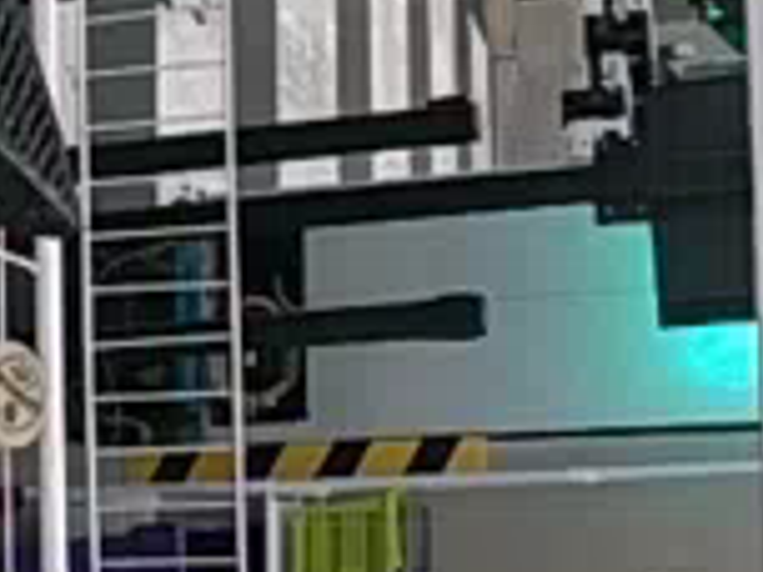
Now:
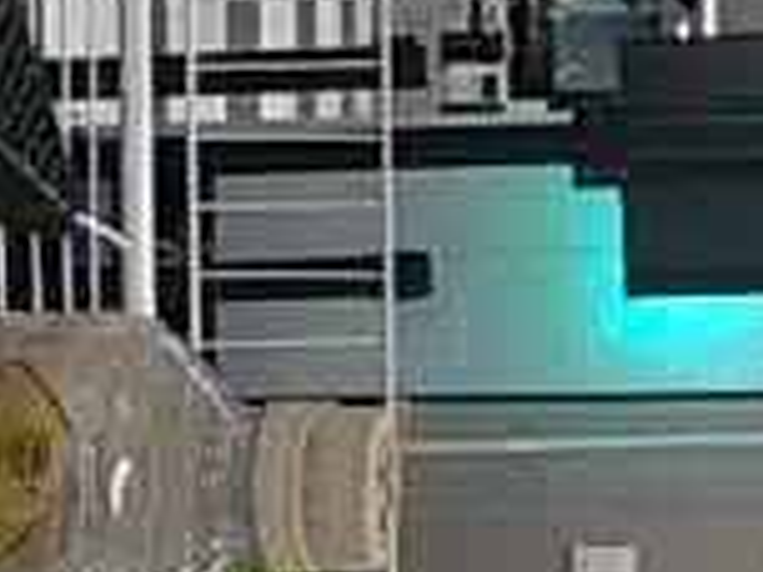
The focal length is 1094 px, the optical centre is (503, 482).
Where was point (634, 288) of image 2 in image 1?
[667, 319]
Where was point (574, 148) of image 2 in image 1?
[593, 187]
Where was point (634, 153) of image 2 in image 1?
[649, 188]
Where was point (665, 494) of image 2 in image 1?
[735, 522]
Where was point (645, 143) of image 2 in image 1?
[661, 179]
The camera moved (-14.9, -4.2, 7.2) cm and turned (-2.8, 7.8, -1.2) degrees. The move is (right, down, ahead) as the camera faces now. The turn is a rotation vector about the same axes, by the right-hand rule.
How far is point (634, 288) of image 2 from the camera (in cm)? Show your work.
Same point in image 1: (667, 319)
Lens distortion: small
With the camera's turn undone = (667, 319) rotated by (2.8, -7.8, 1.2) degrees = (521, 268)
Parallax in x = 521 − 634 = -113 px
Pixels from centre = 521 − 503 = 18 px
Depth = (focal length × move right − pixels from centre × move ahead) ÷ parallax = (1094 × (-14.9) − 18 × 7.2) ÷ (-113) = (-16300.6 − 129.6) ÷ (-113) = -16430.2 ÷ (-113) = 145.4 cm
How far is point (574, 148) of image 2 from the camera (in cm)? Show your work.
Same point in image 1: (593, 187)
Lens distortion: small
With the camera's turn undone = (593, 187) rotated by (2.8, -7.8, 1.2) degrees = (451, 130)
Parallax in x = 451 − 574 = -123 px
Pixels from centre = 451 − 503 = -52 px
Depth = (focal length × move right − pixels from centre × move ahead) ÷ parallax = (1094 × (-14.9) − (-52) × 7.2) ÷ (-123) = (-16300.6 − (-374.4)) ÷ (-123) = -15926.2 ÷ (-123) = 129.5 cm
